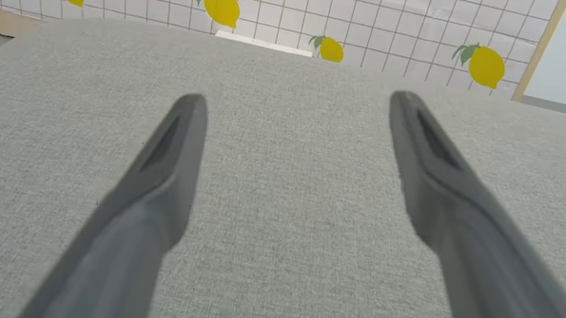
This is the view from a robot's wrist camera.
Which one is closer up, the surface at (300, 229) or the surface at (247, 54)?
the surface at (300, 229)
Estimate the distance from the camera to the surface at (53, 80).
about 37.8 centimeters
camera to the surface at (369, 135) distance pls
about 37.7 centimeters
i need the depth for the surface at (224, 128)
about 35.2 centimeters
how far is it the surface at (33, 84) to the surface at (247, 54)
about 19.9 centimeters
